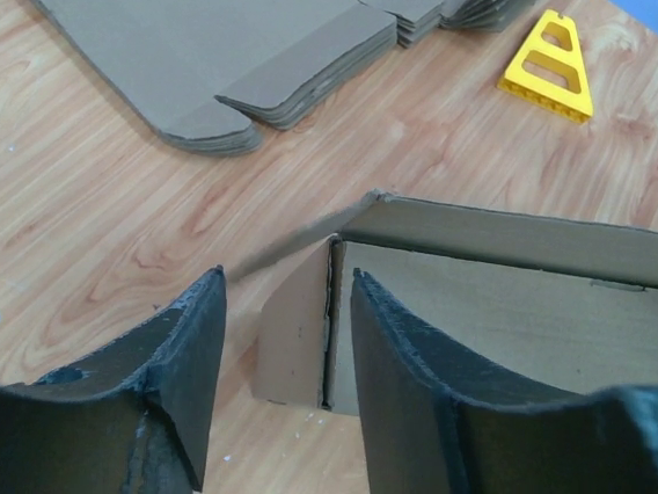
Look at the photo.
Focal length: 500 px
Looking at the image, is the box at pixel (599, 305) situated on the gripper's left or right?
Options: right | left
-> right
Approach-axis distance from fingertips to the cardboard at pixel (224, 24), please.
Options: 48cm | 15cm | 22cm | 33cm
-> 33cm
Is the cardboard at pixel (224, 24) leftwards compared to the claw?
Options: No | Yes
-> Yes
